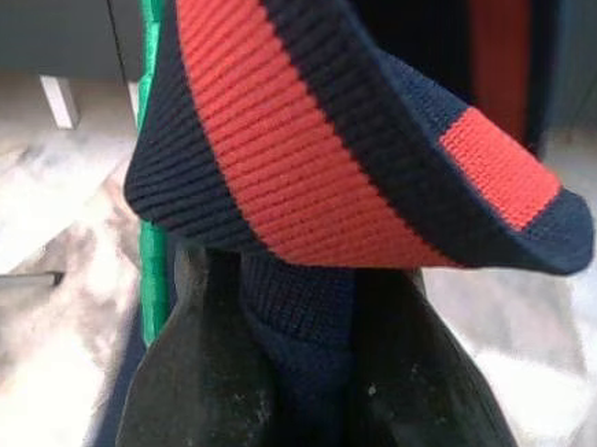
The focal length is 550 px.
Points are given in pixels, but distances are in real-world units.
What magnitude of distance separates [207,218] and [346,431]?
28 millimetres

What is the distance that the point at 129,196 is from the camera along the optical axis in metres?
0.07

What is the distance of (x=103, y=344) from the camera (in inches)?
32.23

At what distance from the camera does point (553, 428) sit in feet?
2.54

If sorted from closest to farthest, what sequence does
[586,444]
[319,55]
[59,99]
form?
[319,55], [586,444], [59,99]

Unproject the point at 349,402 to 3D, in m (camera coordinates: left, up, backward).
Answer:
(-0.006, -0.020, -0.062)

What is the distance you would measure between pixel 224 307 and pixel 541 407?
0.84m

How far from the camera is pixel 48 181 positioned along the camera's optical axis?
1015 mm

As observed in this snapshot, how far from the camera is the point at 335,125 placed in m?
0.06

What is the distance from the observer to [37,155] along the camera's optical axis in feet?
3.47

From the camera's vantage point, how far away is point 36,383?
0.77 metres

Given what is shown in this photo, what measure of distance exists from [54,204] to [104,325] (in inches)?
11.12

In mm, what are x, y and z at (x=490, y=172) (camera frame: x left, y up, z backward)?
(-21, 6, -64)

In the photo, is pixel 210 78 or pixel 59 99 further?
pixel 59 99

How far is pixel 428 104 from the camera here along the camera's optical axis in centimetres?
6.3

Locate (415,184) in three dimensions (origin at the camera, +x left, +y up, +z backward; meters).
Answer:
(-0.011, 0.004, -0.055)

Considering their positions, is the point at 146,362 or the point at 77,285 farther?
the point at 77,285

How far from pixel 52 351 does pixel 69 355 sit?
0.090 feet

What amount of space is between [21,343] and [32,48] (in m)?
0.47

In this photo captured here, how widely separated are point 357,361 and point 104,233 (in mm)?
953

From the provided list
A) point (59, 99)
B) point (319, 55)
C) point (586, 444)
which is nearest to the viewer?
point (319, 55)

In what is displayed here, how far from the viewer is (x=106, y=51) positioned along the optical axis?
2.789 feet

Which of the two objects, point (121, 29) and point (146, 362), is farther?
point (121, 29)
